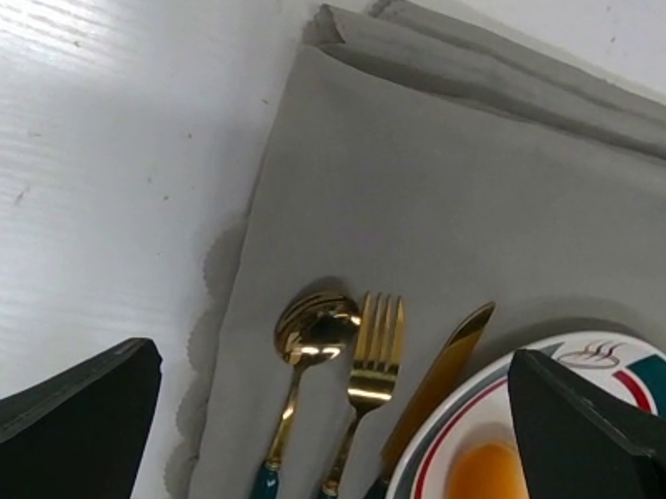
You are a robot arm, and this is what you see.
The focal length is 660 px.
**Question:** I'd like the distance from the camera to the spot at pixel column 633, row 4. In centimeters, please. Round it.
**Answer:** 31

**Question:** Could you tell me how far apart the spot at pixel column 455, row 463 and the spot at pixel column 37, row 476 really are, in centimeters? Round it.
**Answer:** 29

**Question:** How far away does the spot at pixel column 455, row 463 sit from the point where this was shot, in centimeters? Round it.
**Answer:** 35

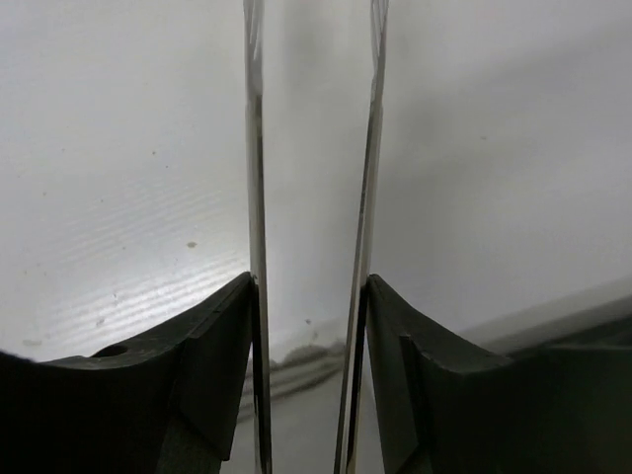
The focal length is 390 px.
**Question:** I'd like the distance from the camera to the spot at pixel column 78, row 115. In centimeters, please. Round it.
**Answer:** 23

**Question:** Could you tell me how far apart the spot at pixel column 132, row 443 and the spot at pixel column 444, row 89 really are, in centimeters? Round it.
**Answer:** 24

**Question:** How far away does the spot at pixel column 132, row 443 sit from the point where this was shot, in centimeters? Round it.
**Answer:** 6

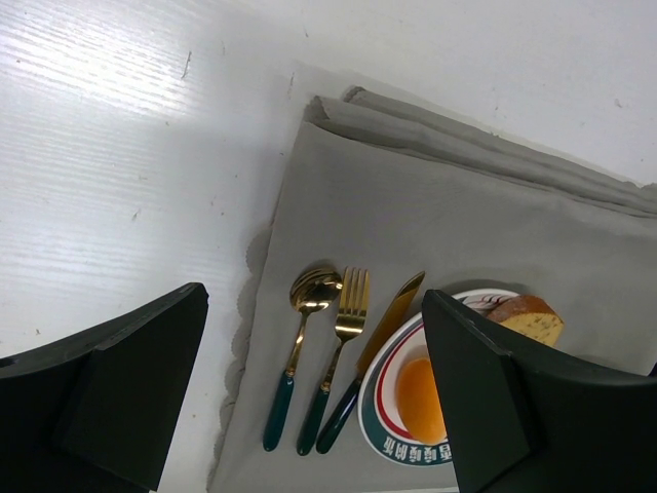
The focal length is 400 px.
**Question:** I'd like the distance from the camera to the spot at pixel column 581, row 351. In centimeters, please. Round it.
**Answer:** 43

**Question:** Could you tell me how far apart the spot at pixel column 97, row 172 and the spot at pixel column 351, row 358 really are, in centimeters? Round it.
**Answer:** 24

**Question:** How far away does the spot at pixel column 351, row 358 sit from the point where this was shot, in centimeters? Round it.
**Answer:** 35

